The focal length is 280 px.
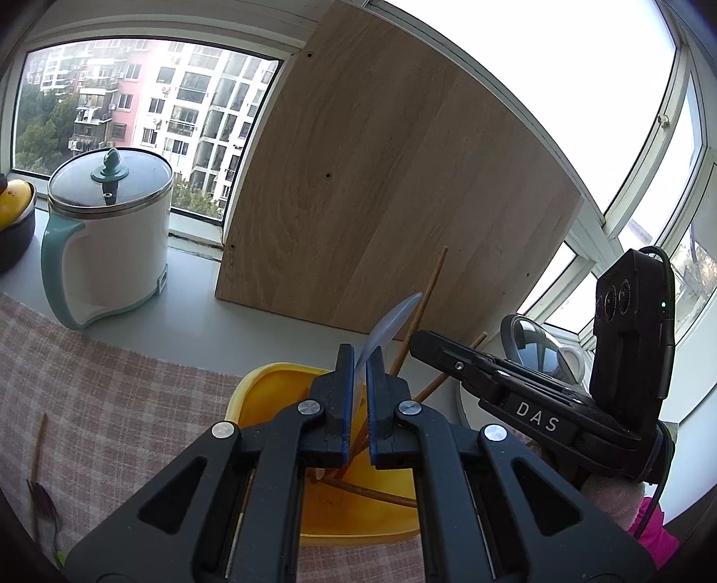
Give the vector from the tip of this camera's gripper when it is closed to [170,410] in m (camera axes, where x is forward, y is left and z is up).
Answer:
(0.078, 0.191, -0.094)

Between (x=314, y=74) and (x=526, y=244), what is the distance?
1.391 feet

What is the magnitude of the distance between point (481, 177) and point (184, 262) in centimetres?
45.3

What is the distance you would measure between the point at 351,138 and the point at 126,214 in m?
0.25

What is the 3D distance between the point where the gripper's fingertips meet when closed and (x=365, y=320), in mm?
301

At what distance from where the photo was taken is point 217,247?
417 millimetres

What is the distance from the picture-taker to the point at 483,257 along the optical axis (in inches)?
16.39

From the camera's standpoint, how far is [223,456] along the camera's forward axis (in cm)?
5.4

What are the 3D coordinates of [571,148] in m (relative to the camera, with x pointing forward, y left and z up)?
(0.444, -0.495, 0.315)

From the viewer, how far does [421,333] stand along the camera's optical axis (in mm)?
170

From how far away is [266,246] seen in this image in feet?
1.08

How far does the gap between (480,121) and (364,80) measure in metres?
0.16

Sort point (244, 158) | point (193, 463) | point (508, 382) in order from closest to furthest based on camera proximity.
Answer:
point (193, 463) → point (508, 382) → point (244, 158)

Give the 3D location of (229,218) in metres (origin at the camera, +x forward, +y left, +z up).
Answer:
(0.388, 0.203, 0.100)

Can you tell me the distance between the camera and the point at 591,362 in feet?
3.42

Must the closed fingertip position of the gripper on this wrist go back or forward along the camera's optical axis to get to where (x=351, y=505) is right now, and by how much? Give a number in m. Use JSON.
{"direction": "forward", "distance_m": 0.080}

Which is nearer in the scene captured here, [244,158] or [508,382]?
[508,382]

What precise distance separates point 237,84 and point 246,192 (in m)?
0.19

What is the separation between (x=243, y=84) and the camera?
0.965ft

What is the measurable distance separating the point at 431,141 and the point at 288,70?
0.634ft

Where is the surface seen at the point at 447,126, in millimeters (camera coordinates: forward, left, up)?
(290, -108, 194)

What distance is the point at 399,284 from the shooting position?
40.7 cm

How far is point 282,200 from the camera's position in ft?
0.99

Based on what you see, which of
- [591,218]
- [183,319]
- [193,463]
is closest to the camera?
[193,463]

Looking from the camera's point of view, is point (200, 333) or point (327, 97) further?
point (200, 333)

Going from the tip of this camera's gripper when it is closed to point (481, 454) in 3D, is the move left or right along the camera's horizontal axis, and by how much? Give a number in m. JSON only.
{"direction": "right", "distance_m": 0.034}

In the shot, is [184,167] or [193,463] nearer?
[193,463]
